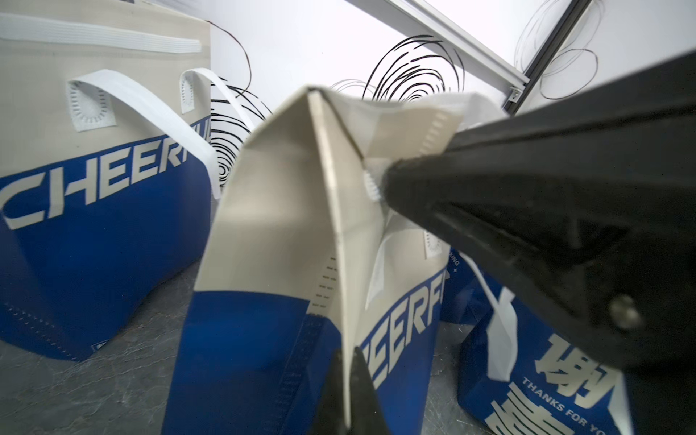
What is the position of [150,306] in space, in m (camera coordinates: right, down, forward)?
(-0.227, 0.094, 0.284)

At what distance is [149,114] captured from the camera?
0.16 m

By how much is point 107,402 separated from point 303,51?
542 mm

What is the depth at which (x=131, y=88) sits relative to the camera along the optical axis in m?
0.15

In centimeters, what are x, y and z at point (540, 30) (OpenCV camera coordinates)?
(51.7, -47.1, 64.3)

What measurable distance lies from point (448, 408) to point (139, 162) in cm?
43.2

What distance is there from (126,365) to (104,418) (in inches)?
1.58

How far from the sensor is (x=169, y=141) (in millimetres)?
218

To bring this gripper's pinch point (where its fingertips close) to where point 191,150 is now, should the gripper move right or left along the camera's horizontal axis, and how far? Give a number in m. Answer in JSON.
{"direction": "left", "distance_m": 0.109}

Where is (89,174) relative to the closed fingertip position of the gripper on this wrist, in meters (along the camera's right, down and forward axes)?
(-0.172, -0.079, 0.068)

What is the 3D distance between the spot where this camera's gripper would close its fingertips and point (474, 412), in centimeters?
33.5

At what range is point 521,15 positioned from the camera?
0.60m

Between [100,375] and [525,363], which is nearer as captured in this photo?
[100,375]

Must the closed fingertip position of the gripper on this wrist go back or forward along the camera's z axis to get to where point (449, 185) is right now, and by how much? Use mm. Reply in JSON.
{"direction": "back", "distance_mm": 34}

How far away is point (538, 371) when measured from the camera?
0.849 feet

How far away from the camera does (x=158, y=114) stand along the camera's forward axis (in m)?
0.16

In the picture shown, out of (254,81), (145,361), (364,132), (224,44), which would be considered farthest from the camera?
(254,81)

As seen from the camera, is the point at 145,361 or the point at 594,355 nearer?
the point at 594,355

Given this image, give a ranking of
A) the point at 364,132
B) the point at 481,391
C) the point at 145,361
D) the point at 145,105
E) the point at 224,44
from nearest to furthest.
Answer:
1. the point at 364,132
2. the point at 145,105
3. the point at 145,361
4. the point at 481,391
5. the point at 224,44

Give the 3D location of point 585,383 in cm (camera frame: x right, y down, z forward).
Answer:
(23.3, 14.8, 23.5)

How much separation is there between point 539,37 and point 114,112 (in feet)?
3.03

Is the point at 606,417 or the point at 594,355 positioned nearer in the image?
the point at 594,355

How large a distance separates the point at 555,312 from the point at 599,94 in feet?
0.17

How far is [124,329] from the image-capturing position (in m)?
0.26

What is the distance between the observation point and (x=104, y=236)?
18.7cm

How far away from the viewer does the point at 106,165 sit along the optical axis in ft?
0.56

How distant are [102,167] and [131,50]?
0.255ft
